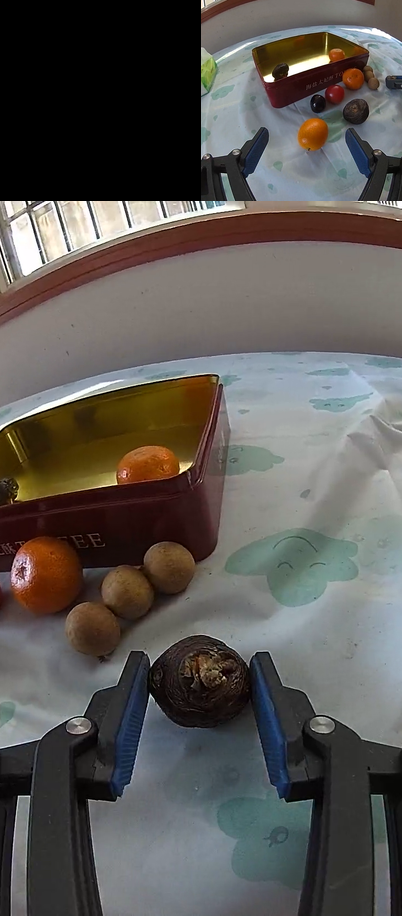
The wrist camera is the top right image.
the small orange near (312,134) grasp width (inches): 1.4
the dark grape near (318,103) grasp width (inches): 0.9
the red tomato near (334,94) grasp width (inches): 1.2
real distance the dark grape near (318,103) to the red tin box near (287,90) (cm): 4.7
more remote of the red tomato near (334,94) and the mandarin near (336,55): mandarin
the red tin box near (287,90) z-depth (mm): 164
